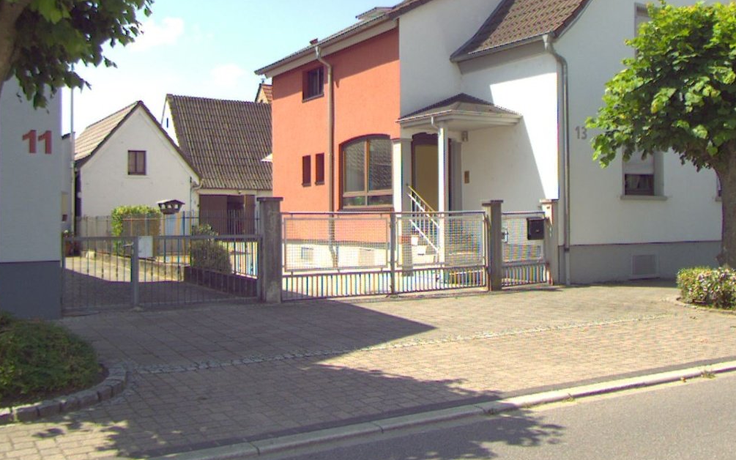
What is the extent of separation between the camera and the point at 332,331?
9.18 metres

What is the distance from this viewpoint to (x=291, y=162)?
20.3 metres

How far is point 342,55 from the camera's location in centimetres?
1790

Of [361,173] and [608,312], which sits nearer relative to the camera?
[608,312]

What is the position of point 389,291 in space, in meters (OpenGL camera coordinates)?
(0.37, -1.01, -12.63)

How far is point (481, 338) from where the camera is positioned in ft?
29.1

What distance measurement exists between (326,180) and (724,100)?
31.6ft

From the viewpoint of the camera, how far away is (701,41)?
458 inches

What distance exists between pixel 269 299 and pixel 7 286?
12.5 ft

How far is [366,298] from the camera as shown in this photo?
12.0 meters

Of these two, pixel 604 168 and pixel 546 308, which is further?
pixel 604 168

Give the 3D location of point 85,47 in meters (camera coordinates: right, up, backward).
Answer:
(-2.53, 1.57, -6.25)

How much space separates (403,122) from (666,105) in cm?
566

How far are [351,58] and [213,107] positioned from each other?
24.0 metres

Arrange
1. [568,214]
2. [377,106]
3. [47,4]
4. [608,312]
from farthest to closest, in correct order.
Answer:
1. [377,106]
2. [568,214]
3. [608,312]
4. [47,4]

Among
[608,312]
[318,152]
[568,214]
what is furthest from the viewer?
[318,152]

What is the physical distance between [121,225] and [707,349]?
15107 mm

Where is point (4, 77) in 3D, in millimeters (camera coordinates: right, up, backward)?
(-3322, 1337, -6353)

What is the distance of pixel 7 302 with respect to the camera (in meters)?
9.13

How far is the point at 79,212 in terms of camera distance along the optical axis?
24700 mm

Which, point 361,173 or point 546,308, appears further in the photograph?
point 361,173

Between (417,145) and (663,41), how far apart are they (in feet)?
20.7

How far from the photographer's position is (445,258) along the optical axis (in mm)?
13383
